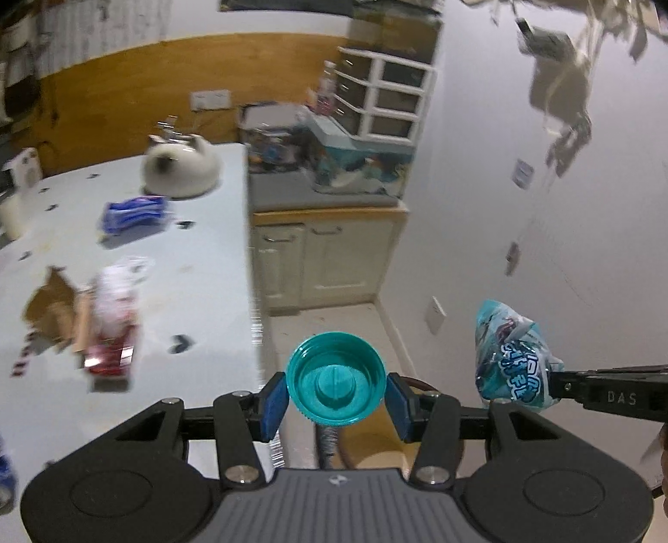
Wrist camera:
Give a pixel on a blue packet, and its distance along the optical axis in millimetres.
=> (135, 212), 467 mm
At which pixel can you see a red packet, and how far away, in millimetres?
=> (111, 355), 286 mm
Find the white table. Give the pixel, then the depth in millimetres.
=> (195, 266), 443 mm
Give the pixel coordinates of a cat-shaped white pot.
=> (180, 171)
